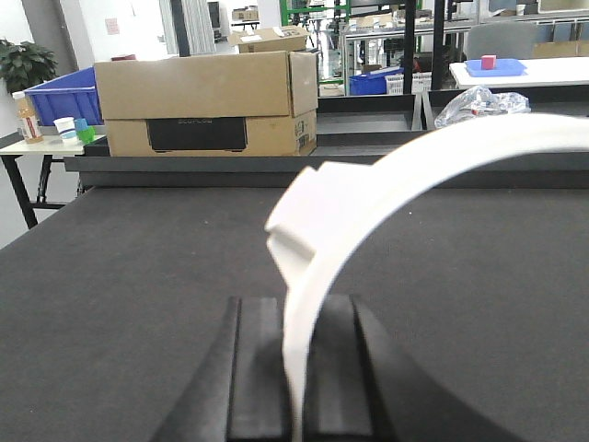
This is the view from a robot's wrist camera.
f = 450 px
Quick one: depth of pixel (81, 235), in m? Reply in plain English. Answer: Estimated at 0.92 meters.
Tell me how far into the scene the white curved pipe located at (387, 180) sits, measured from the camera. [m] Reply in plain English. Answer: The camera is 0.09 meters from the white curved pipe located at (387, 180).
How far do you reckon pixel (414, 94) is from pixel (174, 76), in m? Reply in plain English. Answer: Roughly 1.07 meters.
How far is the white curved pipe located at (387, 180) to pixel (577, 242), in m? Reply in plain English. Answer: approx 0.78 meters
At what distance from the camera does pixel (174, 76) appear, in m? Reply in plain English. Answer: Looks like 1.01 meters.
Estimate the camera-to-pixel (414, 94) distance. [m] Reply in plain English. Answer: It's roughly 1.78 meters from the lens.
